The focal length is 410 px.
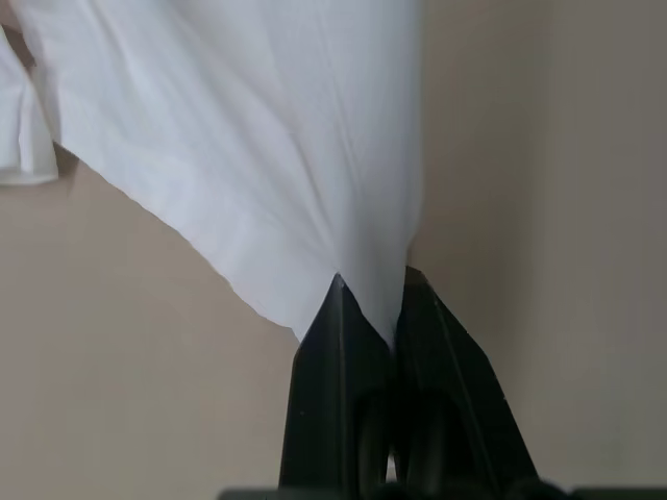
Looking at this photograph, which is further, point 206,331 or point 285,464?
point 206,331

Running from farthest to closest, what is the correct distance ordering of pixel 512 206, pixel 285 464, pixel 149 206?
pixel 149 206
pixel 512 206
pixel 285 464

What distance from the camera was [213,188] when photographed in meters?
0.150

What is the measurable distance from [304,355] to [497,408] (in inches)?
1.17

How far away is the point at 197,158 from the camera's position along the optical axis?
0.156 meters

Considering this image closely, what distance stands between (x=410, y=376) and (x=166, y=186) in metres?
0.134

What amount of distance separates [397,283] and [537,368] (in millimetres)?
67

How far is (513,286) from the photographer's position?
0.119 meters

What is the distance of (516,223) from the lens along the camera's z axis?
4.79 inches

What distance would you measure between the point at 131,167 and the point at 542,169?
0.515 ft

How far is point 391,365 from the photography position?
2.59 inches

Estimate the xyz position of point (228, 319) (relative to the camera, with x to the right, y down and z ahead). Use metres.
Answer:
(-0.034, 0.024, 0.142)

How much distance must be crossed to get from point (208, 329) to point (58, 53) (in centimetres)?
14.8

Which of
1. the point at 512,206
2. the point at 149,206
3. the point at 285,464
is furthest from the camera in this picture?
the point at 149,206

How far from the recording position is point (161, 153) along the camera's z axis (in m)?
0.167

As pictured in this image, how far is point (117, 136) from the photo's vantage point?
0.178 m

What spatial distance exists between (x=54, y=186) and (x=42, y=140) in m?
0.023

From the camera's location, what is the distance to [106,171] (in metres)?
0.180

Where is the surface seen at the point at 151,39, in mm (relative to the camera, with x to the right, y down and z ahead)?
(-71, -86, 166)

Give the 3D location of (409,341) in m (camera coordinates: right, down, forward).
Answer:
(0.013, 0.015, 0.065)

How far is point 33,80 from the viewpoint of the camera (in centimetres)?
18.9

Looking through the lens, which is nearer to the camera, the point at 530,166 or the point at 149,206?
the point at 530,166

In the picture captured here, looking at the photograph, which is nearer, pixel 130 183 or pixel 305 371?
pixel 305 371
